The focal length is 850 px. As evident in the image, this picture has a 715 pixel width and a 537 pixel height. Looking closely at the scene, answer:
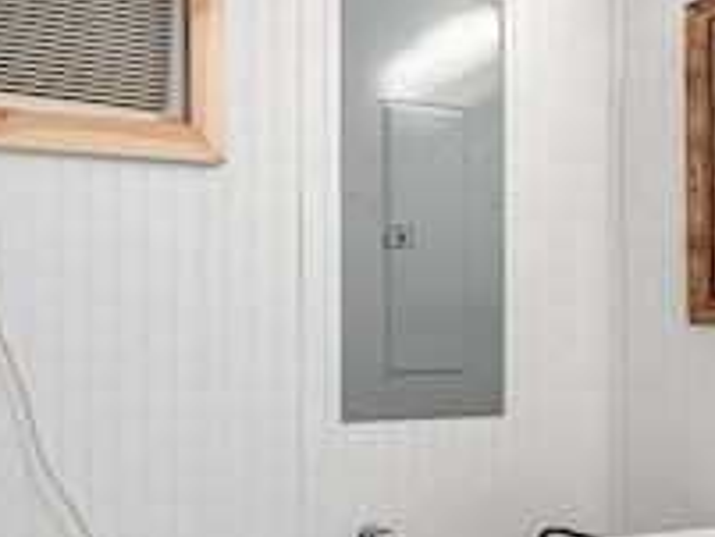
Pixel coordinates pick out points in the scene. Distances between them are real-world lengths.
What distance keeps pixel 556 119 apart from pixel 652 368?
22.1 inches

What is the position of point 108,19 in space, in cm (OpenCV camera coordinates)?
(-44, -42, 145)

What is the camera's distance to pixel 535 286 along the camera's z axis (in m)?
1.88

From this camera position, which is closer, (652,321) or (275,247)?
(275,247)

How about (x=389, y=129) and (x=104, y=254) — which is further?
(x=389, y=129)

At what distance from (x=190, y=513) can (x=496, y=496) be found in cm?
67

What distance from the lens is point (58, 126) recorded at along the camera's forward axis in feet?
4.43

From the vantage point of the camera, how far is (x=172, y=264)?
145cm

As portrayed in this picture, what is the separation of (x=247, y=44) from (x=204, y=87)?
0.13 metres

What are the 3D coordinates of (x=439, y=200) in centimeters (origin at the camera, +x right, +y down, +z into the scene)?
(14, -12, 175)

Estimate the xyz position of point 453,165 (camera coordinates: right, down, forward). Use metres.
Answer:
(0.16, -0.19, 1.78)

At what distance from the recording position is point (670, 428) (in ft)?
6.03

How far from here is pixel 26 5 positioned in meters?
1.37

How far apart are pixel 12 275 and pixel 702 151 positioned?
1.32m

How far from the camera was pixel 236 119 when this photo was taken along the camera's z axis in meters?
1.54

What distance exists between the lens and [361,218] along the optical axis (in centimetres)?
166

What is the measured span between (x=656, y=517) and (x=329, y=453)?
725mm

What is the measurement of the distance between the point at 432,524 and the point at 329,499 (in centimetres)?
24

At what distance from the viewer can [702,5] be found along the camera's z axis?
5.99ft

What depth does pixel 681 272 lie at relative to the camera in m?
1.85
